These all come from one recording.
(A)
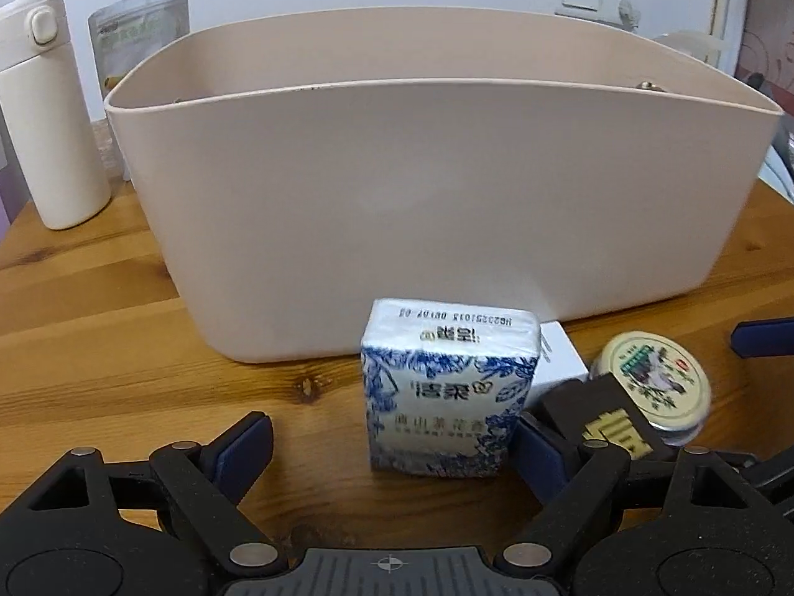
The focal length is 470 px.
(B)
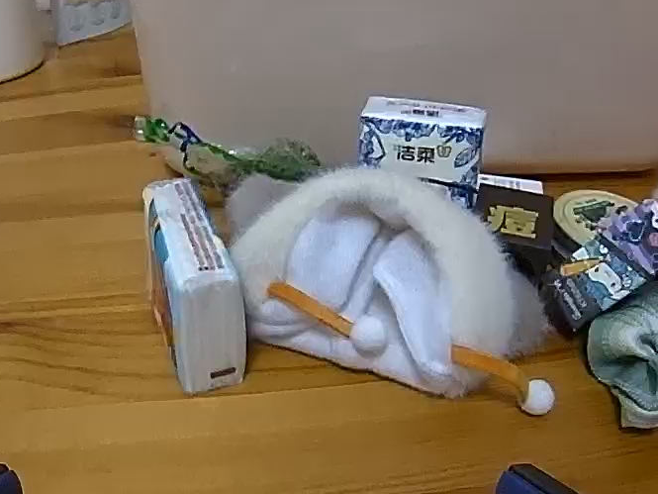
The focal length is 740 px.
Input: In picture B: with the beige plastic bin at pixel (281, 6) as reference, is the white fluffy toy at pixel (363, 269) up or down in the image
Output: down
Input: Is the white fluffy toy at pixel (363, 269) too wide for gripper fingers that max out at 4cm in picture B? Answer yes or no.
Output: yes
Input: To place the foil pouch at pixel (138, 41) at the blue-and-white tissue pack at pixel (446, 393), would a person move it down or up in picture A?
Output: down
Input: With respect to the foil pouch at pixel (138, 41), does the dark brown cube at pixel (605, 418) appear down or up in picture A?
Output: down
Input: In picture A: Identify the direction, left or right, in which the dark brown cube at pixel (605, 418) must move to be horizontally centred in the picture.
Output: left
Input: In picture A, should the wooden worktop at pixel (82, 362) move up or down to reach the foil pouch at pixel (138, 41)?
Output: up
